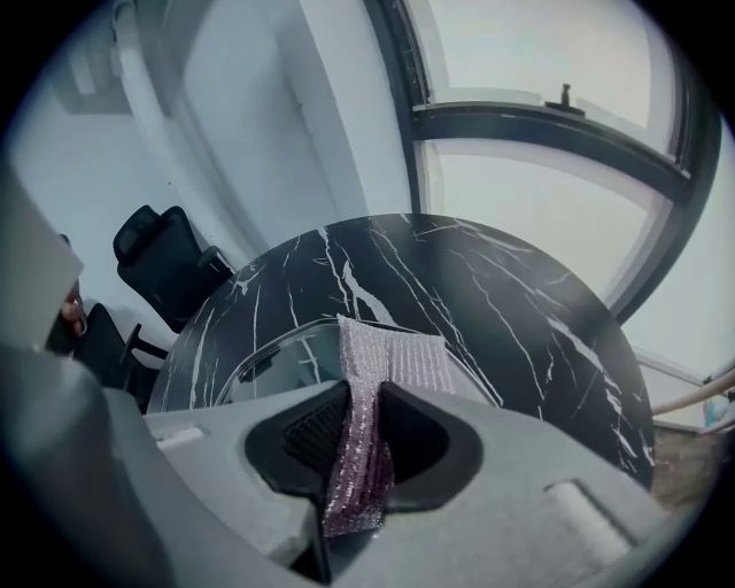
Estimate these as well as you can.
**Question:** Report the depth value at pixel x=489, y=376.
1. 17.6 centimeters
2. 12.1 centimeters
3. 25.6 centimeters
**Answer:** 2

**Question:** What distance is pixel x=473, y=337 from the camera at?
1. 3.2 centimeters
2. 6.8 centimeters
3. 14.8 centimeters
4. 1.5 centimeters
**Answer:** 3

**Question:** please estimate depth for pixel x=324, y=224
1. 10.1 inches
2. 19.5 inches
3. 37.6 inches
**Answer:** 2

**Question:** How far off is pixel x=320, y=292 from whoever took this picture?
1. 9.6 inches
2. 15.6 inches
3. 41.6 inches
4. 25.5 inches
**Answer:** 1

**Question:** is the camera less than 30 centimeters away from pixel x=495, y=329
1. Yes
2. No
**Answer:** 1

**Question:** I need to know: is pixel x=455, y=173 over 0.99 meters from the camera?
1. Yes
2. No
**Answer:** 2

